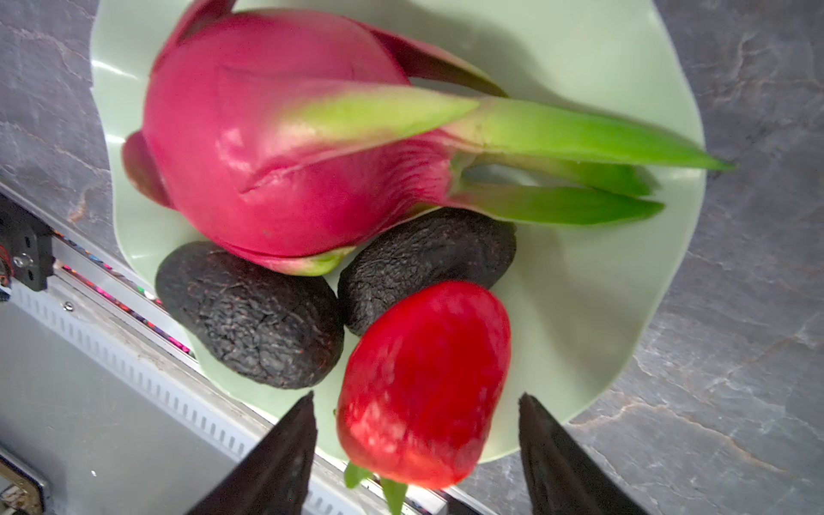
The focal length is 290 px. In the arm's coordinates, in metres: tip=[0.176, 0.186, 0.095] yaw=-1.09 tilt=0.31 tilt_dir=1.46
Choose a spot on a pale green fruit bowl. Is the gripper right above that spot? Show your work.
Pale green fruit bowl: at (580, 311)
Going straight down, the gripper lands at: (412, 413)
Gap right in the image ≈ 0.054 m
Gap up in the image ≈ 0.025 m
Image right, in the arm's axes = (cos(yaw), sin(yaw)) = (cos(-1.09), sin(-1.09)) = (0.462, -0.887)
Image up, in the arm's axes = (-sin(yaw), cos(yaw)) = (0.887, 0.462)
Move = gap right · image right + gap up · image up = 0.054 · (0.462, -0.887) + 0.025 · (0.887, 0.462) = (0.047, -0.036) m
New position = tip + move = (0.176, 0.186) + (0.047, -0.036) = (0.223, 0.150) m
Distance to move = √(0.047² + (-0.036)²) = 0.059 m
Lined up (within 0.02 m)? 0.059 ≥ 0.02, so no
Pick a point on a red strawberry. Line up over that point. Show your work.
Red strawberry: at (424, 379)
Going straight down, the gripper lands at: (412, 413)
Gap right in the image ≈ 0.004 m
Gap up in the image ≈ 0.017 m
Image right, in the arm's axes = (cos(yaw), sin(yaw)) = (cos(-1.09), sin(-1.09)) = (0.462, -0.887)
Image up, in the arm's axes = (-sin(yaw), cos(yaw)) = (0.887, 0.462)
Move = gap right · image right + gap up · image up = 0.004 · (0.462, -0.887) + 0.017 · (0.887, 0.462) = (0.017, 0.004) m
New position = tip + move = (0.176, 0.186) + (0.017, 0.004) = (0.193, 0.190) m
Distance to move = √(0.017² + 0.004²) = 0.017 m
Lined up already (within 0.02 m)? 0.017 < 0.02, so yes
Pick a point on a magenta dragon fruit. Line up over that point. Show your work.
Magenta dragon fruit: at (276, 147)
Going straight down, the gripper lands at: (412, 413)
Gap right in the image ≈ -0.035 m
Gap up in the image ≈ 0.078 m
Image right, in the arm's axes = (cos(yaw), sin(yaw)) = (cos(-1.09), sin(-1.09)) = (0.462, -0.887)
Image up, in the arm's axes = (-sin(yaw), cos(yaw)) = (0.887, 0.462)
Move = gap right · image right + gap up · image up = -0.035 · (0.462, -0.887) + 0.078 · (0.887, 0.462) = (0.053, 0.067) m
New position = tip + move = (0.176, 0.186) + (0.053, 0.067) = (0.229, 0.253) m
Distance to move = √(0.053² + 0.067²) = 0.085 m
Lined up already (within 0.02 m)? 0.085 ≥ 0.02, so no
